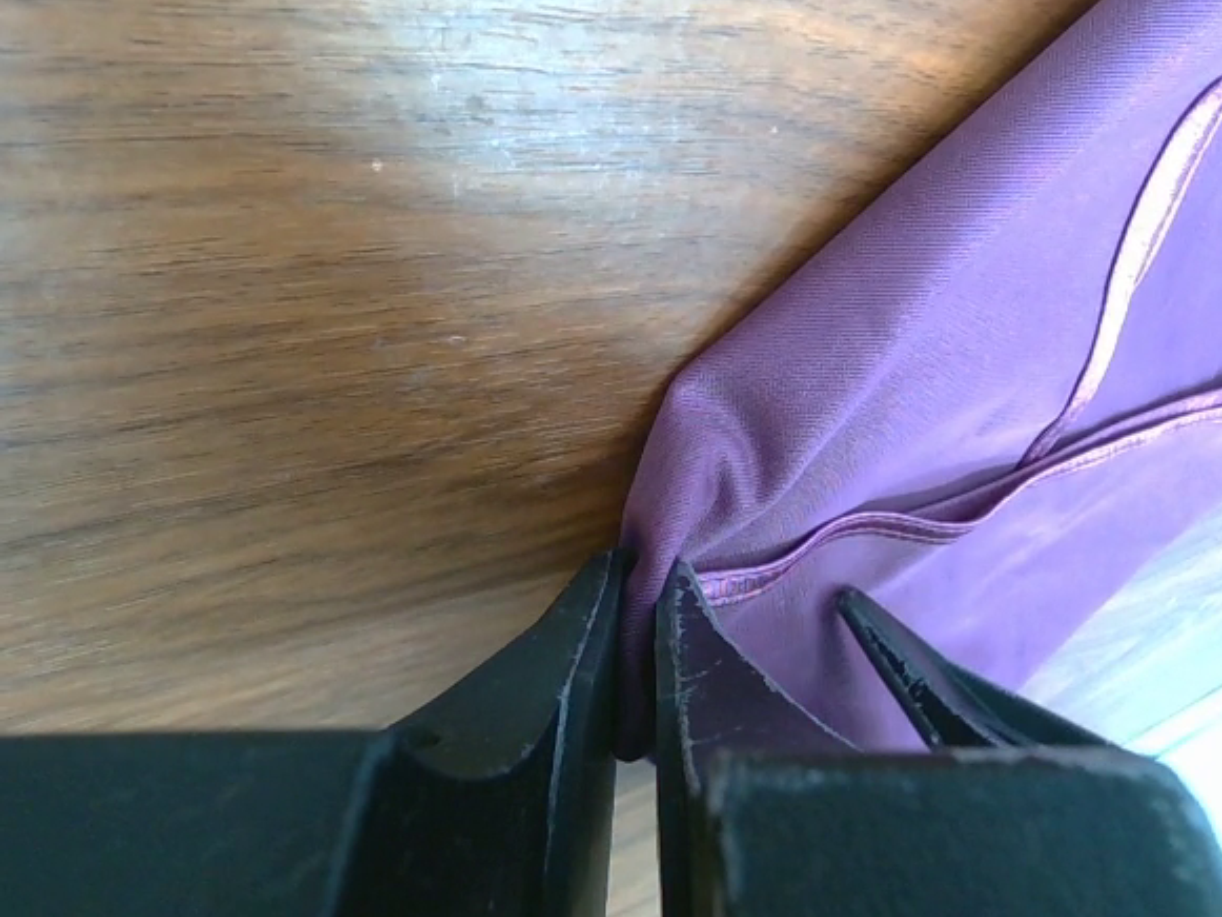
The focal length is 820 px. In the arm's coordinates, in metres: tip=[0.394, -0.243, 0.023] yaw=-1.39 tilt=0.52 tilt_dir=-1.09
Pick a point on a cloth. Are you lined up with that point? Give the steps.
Cloth: pixel (1077, 329)
Spot straight below the gripper: (621, 540)
Gap right in the picture ≈ 0.106 m
Gap up in the picture ≈ 0.020 m
Picture right, in the arm's axes = (cos(yaw), sin(yaw)) = (cos(-1.39), sin(-1.39)) = (0.180, -0.984)
Picture up, in the arm's axes = (-sin(yaw), cos(yaw)) = (0.984, 0.180)
Move = gap right * picture right + gap up * picture up = 0.106 * (0.180, -0.984) + 0.020 * (0.984, 0.180) = (0.039, -0.101) m
New position = tip + move = (0.394, -0.243) + (0.039, -0.101) = (0.433, -0.344) m
Distance to move = sqrt(0.039^2 + (-0.101)^2) = 0.108 m
Lined up (within 0.02 m)? 0.108 >= 0.02, so no
